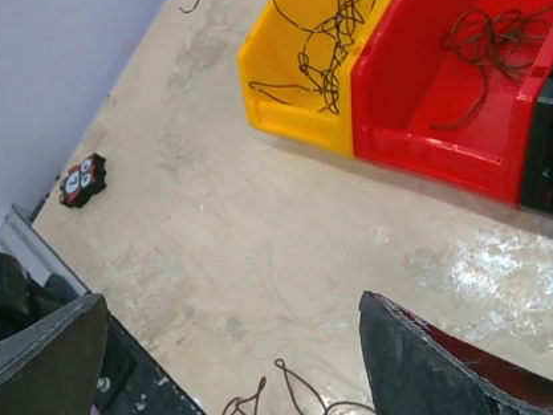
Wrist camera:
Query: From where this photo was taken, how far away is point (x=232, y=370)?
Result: 41.1 centimetres.
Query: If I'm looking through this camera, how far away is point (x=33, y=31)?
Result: 67.3 centimetres.
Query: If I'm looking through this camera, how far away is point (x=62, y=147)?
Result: 74.8 centimetres.
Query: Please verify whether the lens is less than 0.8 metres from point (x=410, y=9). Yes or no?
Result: Yes.
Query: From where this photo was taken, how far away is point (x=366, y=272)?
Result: 38.2 centimetres.
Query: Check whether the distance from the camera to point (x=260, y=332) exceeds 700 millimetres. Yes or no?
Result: No.
